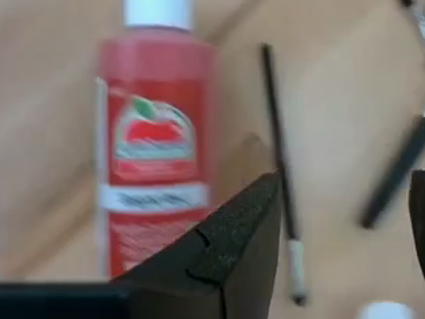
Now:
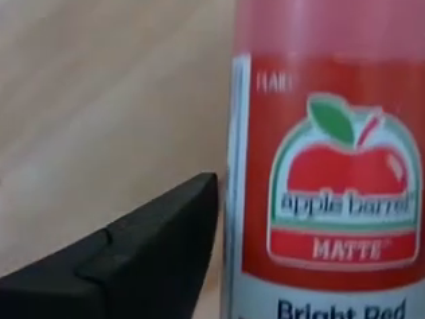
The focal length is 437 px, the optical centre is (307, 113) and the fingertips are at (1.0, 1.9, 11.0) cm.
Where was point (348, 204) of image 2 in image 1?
[153, 147]
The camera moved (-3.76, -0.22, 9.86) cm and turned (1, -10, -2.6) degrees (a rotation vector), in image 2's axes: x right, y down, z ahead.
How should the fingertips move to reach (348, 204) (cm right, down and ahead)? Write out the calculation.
In image 1: (153, 147)
Lens distortion: small
Without the rotation = (153, 147) rotated by (-1, 10, 2.6) degrees = (233, 148)
Disparity in x = 233 - 348 = -115 px
Pixels from centre = 233 - 307 = -74 px
Depth = (focal length * move right - pixels from centre * move ahead) / disparity = (437 * (-3.76) - (-74) * 9.86) / (-115) = (-1643.12 - (-729.64)) / (-115) = -913.48 / (-115) = 7.9 cm
Right of the camera = (x - centre x) * depth / focal length = (348 - 307) * 7.9 / 437 = 0.7 cm
Down from the camera = (y - centre y) * depth / focal length = (204 - 113) * 7.9 / 437 = 1.6 cm
From the fingertips = (right, down, depth) - fingertips = (0.7, 1.6, 7.9) - (1.0, 1.9, 11.0) = (-0.3, -0.3, -3.1) cm
Between the fingers? maybe
